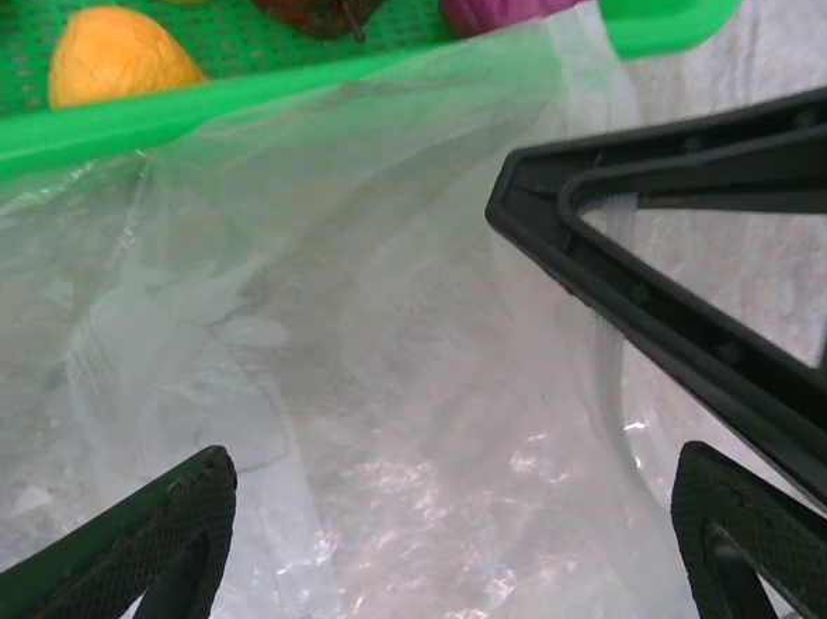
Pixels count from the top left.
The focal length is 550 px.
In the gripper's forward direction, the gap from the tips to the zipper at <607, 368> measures 16 centimetres.
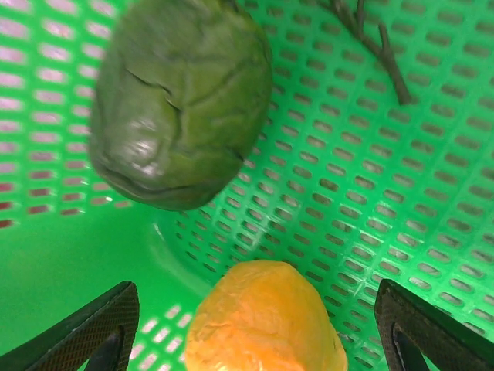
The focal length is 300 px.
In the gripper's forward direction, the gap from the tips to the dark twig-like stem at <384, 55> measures 4 centimetres.
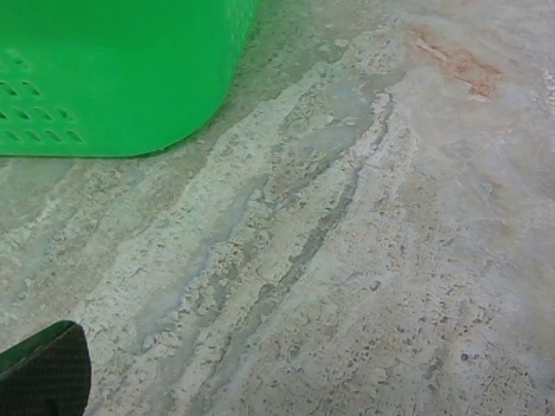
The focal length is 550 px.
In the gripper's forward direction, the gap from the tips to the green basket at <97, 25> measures 7 centimetres.
